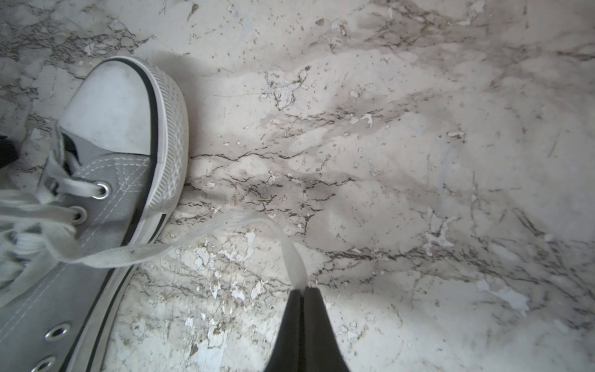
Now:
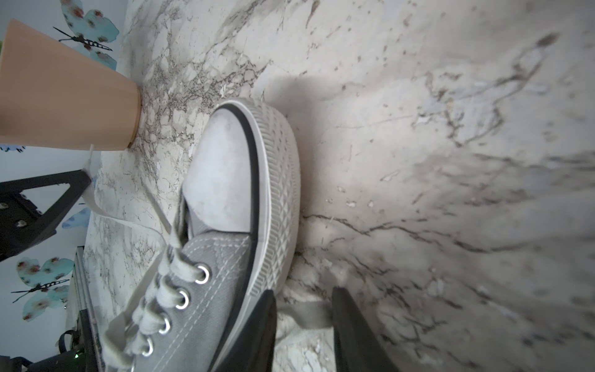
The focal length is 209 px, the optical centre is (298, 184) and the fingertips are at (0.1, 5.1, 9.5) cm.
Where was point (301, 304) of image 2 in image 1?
[191, 219]
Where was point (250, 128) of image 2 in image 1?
[148, 79]
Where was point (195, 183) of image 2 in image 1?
[86, 118]
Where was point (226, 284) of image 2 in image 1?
[127, 197]
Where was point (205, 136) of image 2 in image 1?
[96, 80]
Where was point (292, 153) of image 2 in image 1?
[182, 105]
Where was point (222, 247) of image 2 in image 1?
[124, 166]
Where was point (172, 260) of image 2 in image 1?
[56, 186]
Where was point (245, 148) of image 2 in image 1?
[145, 93]
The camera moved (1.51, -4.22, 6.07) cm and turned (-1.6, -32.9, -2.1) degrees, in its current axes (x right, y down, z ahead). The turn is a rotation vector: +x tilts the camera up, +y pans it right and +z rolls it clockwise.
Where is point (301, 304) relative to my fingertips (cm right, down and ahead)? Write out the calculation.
In image 1: (191, 219)
Lens distortion: small
With the camera's turn undone = (191, 219) rotated by (1.6, 32.9, 2.1) degrees = (318, 208)
Parallax in y = 208 - 304 = -96 px
Pixels from centre = 208 - 184 = 24 px
Depth = (focal length * move down - pixels from centre * move ahead) / parallax = (209 * (-4.22) - 24 * 6.07) / (-96) = (-881.98 - 145.68) / (-96) = -1027.66 / (-96) = 10.7 cm
Right of the camera: about 0.1 cm
Down from the camera: about 5.7 cm
Offset = (right, down, depth) - fingertips = (0.1, 5.7, 10.7) - (0.1, 5.1, 9.5) = (0.0, 0.6, 1.2) cm
Is that point where the fingertips would close? maybe
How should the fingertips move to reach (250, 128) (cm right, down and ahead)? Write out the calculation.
In image 1: (148, 79)
Lens distortion: small
With the camera's turn undone = (148, 79) rotated by (1.6, 32.9, 2.1) degrees = (290, 89)
Parallax in x = 290 - 250 = 40 px
Pixels from centre = 290 - 298 = -8 px
Depth = (focal length * move right - pixels from centre * move ahead) / parallax = (209 * 1.51 - (-8) * 6.07) / 40 = (315.59 - (-48.56)) / 40 = 364.15 / 40 = 9.1 cm
Right of the camera = (x - centre x) * depth / focal length = (250 - 298) * 9.1 / 209 = -2.1 cm
Down from the camera = (y - centre y) * depth / focal length = (128 - 184) * 9.1 / 209 = -2.4 cm
Offset = (right, down, depth) - fingertips = (-2.1, -2.4, 9.1) - (0.1, 5.1, 9.5) = (-2.2, -7.5, -0.4) cm
Is that point where the fingertips would close? no
